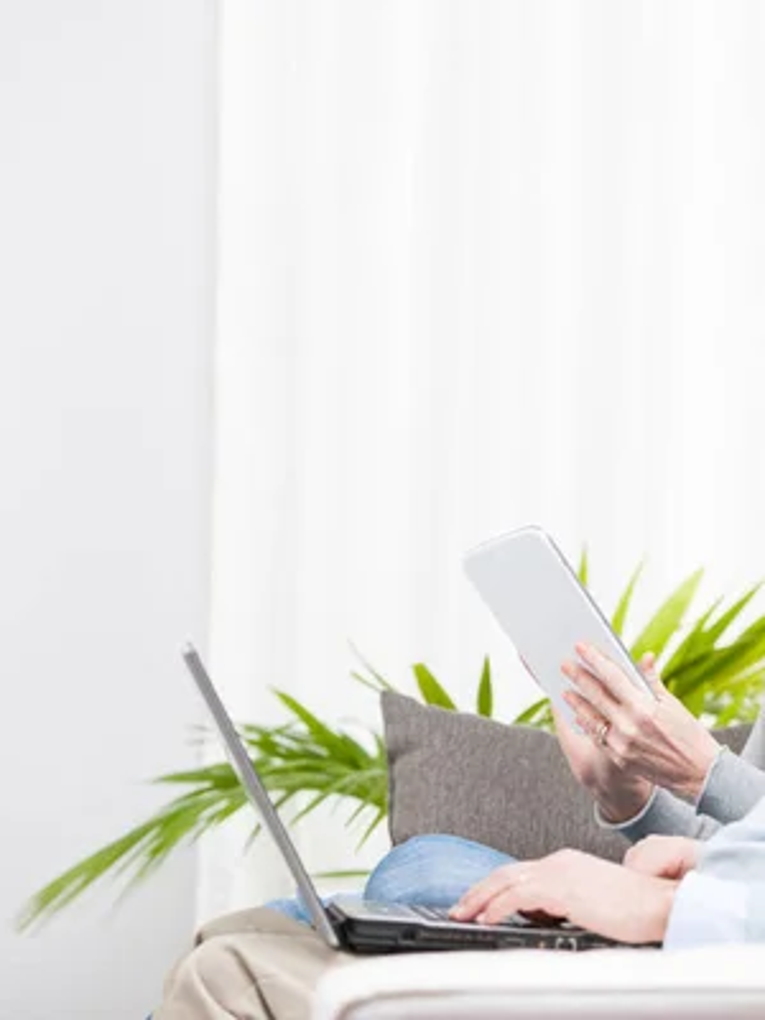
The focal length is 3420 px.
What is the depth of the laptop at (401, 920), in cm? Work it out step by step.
Edge pixels: (180, 650), (605, 948)
Real size ≈ 41.8 cm
Size in the image = √((605 - 180)² + (948 - 650)²) = 519 px
Depth = focal length × real size / size in the image = 3420 × 41.8 / 519 = 275.4 cm
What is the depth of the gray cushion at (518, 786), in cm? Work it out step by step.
Edge pixels: (388, 818), (627, 843)
Real size ≈ 25.2 cm
Size in the image = √((627 - 388)² + (843 - 818)²) = 240 px
Depth = focal length × real size / size in the image = 3420 × 25.2 / 240 = 359.1 cm
